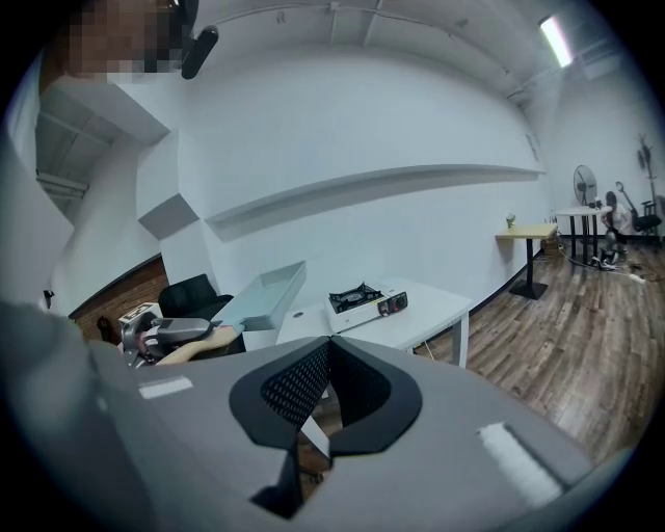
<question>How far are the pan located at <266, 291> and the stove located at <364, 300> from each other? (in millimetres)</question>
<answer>Best guess: 420 millimetres.</answer>
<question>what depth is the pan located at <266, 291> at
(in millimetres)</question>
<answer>378 millimetres.</answer>
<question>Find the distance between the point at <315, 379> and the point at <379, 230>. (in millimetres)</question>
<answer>Around 1145 millimetres.</answer>
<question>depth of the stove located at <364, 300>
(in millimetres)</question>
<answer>Roughly 654 millimetres from the viewpoint.</answer>
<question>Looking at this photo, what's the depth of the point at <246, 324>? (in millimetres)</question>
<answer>It's 225 millimetres away.</answer>
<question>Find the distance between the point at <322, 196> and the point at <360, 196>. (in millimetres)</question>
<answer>~276 millimetres</answer>
